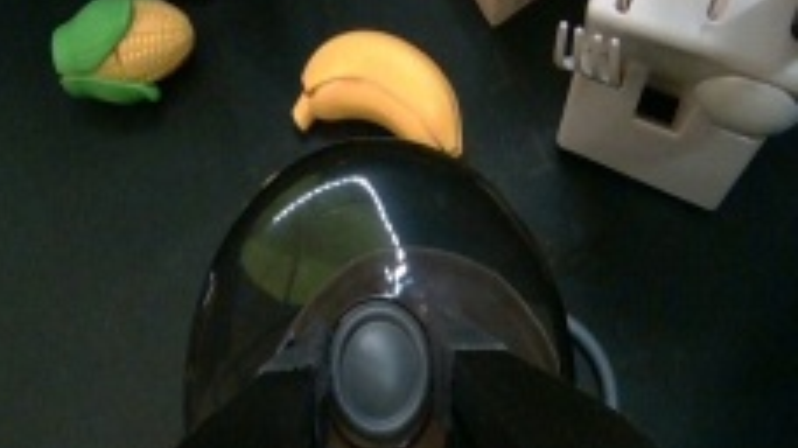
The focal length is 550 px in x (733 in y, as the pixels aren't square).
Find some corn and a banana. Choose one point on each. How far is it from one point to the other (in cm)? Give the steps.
Corn: at (120, 47), depth ≈ 33.3 cm
Banana: at (379, 89), depth ≈ 30.7 cm
Offset in the image plane ≈ 15.8 cm
Depth offset = 33.3 − 30.7 = 2.6 cm
Straight-line distance = √(offset in the image plane² + depth offset²) = √(15.8² + 2.6²) = 16.0 cm
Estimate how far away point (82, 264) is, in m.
0.34
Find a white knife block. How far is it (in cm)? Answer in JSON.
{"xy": [705, 5], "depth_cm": 20.9}
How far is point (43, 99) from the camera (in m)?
0.38
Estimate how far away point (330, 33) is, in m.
0.35
